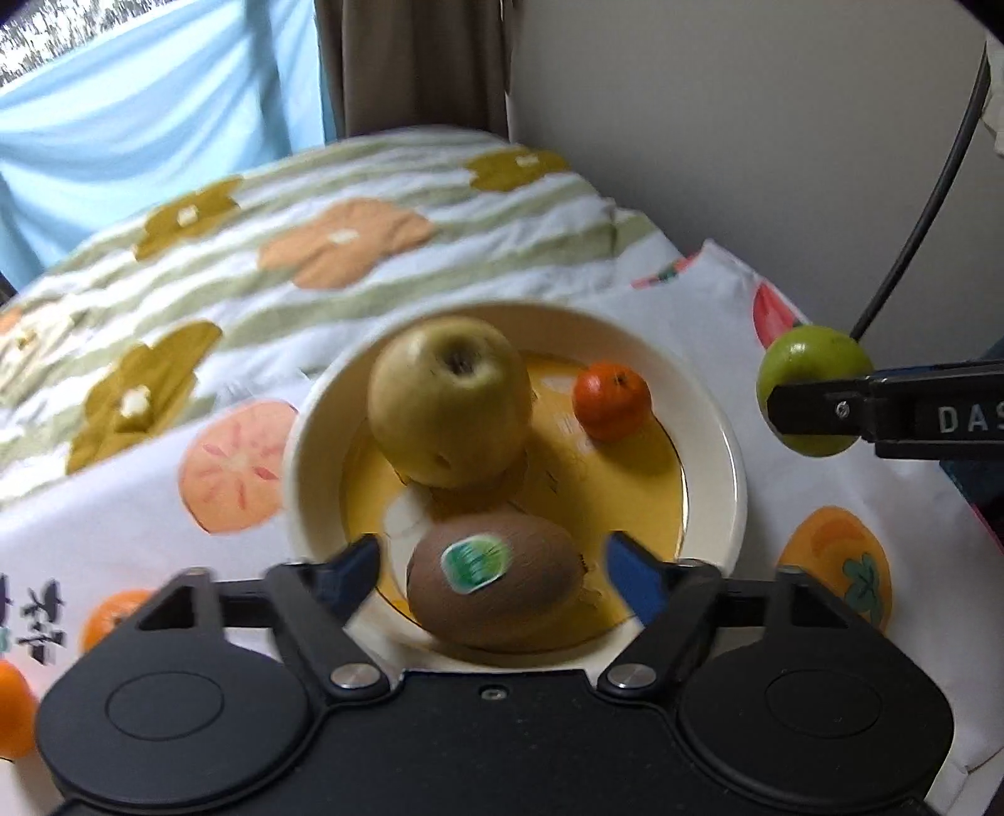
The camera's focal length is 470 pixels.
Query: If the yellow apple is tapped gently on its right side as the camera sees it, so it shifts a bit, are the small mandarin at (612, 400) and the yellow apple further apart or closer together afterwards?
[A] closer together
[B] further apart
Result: B
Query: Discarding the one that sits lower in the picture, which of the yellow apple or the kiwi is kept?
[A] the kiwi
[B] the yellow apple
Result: B
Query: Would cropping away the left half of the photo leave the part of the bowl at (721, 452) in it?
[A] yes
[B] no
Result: A
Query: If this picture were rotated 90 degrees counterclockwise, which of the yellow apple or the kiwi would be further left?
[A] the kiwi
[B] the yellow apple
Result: B
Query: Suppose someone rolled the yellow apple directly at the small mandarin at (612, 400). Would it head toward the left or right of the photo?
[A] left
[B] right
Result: B
